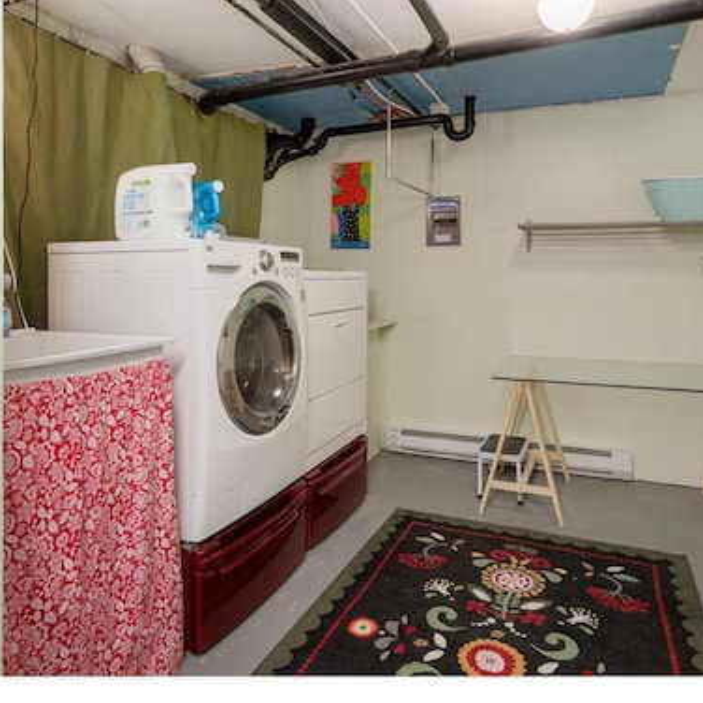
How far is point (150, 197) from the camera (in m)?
1.80
